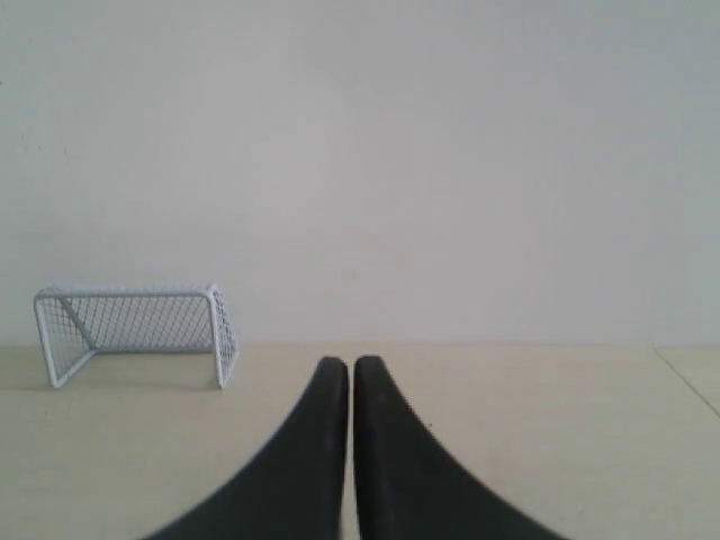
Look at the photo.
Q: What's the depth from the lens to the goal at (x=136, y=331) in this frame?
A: 28.0 inches
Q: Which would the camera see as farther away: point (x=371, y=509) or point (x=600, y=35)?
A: point (x=600, y=35)
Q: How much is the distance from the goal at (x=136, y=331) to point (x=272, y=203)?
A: 9.7 inches
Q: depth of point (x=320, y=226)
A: 26.4 inches
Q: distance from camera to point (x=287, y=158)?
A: 25.2 inches
